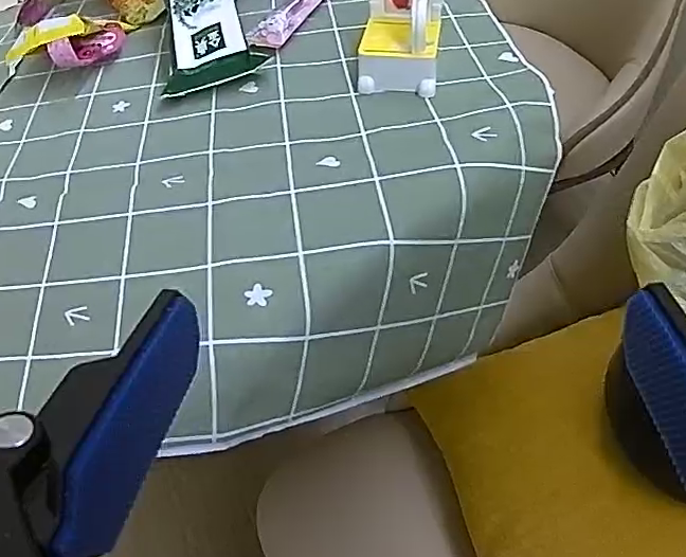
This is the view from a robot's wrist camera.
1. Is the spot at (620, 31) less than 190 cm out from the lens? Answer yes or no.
Yes
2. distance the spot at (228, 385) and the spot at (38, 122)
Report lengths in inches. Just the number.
10.8
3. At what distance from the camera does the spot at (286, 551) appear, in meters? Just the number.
0.577
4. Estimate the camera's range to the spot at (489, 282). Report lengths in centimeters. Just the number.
42.5
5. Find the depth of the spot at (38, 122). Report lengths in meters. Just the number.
0.447
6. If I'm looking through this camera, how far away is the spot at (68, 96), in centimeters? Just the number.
46.7
